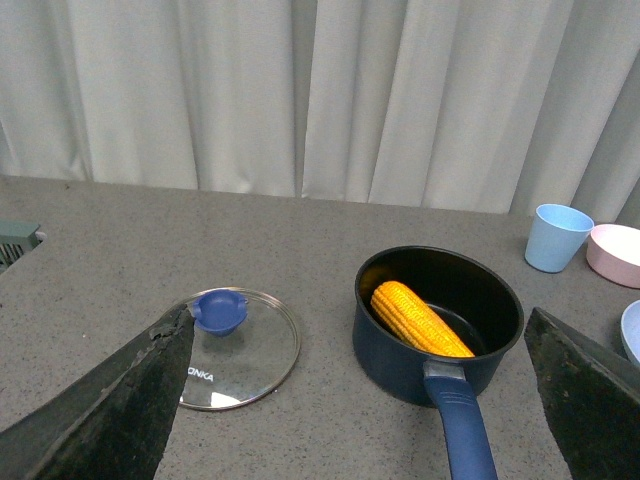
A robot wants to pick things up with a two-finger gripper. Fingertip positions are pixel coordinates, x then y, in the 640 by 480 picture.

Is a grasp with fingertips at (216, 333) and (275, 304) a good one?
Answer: No

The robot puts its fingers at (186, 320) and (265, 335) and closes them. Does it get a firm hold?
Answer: Yes

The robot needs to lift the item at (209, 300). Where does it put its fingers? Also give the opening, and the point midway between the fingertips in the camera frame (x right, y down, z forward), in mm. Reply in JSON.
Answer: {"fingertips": [[195, 332], [257, 325]], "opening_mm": 65, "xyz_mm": [-99, 87, 426]}

